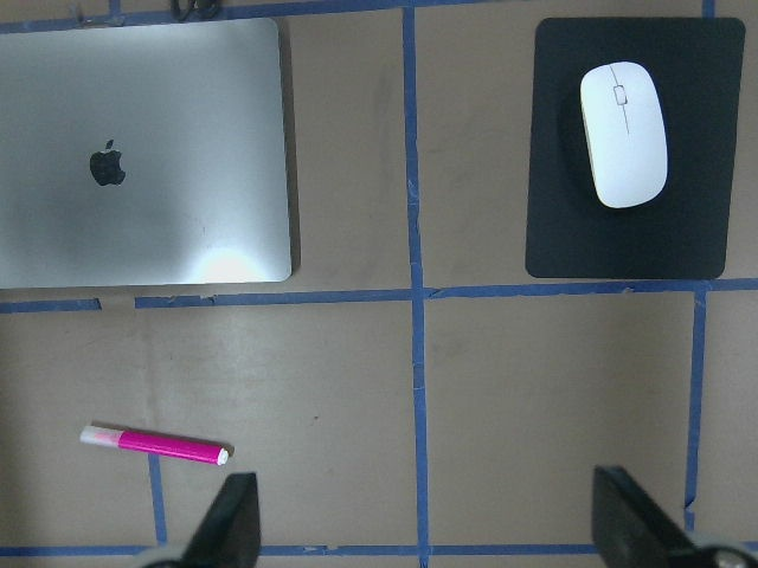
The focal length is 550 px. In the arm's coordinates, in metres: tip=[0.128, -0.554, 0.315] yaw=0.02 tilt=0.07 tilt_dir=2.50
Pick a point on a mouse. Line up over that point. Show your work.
Mouse: at (623, 134)
Where the gripper would land: (415, 323)
Error right in the image ≈ 0.163 m
Error up in the image ≈ 0.150 m
Image right, in the arm's axes = (cos(yaw), sin(yaw)) = (cos(0.02), sin(0.02)) = (1.000, 0.020)
Image up, in the arm's axes = (-sin(yaw), cos(yaw)) = (-0.020, 1.000)
Move = error right × image right + error up × image up = 0.163 × (1.000, 0.020) + 0.150 × (-0.020, 1.000) = (0.160, 0.153) m
Target = tip + move = (0.128, -0.554) + (0.160, 0.153) = (0.288, -0.401) m
Distance to move = √(0.160² + 0.153²) = 0.221 m
Lined up before the move (within 0.02 m)? 0.221 ≥ 0.02, so no
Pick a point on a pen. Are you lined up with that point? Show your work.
Pen: at (154, 443)
Where the gripper would land: (415, 323)
Error right in the image ≈ -0.240 m
Error up in the image ≈ -0.105 m
Image right, in the arm's axes = (cos(yaw), sin(yaw)) = (cos(0.02), sin(0.02)) = (1.000, 0.020)
Image up, in the arm's axes = (-sin(yaw), cos(yaw)) = (-0.020, 1.000)
Move = error right × image right + error up × image up = -0.240 × (1.000, 0.020) + (-0.105) × (-0.020, 1.000) = (-0.238, -0.110) m
Target = tip + move = (0.128, -0.554) + (-0.238, -0.110) = (-0.110, -0.664) m
Distance to move = √((-0.238)² + (-0.110)²) = 0.262 m
Lined up (within 0.02 m)? 0.262 ≥ 0.02, so no
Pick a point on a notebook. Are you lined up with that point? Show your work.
Notebook: at (142, 153)
Where the gripper would land: (415, 323)
Error right in the image ≈ -0.227 m
Error up in the image ≈ 0.152 m
Image right, in the arm's axes = (cos(yaw), sin(yaw)) = (cos(0.02), sin(0.02)) = (1.000, 0.020)
Image up, in the arm's axes = (-sin(yaw), cos(yaw)) = (-0.020, 1.000)
Move = error right × image right + error up × image up = -0.227 × (1.000, 0.020) + 0.152 × (-0.020, 1.000) = (-0.230, 0.147) m
Target = tip + move = (0.128, -0.554) + (-0.230, 0.147) = (-0.102, -0.407) m
Distance to move = √((-0.230)² + 0.147²) = 0.273 m
Lined up (within 0.02 m)? 0.273 ≥ 0.02, so no
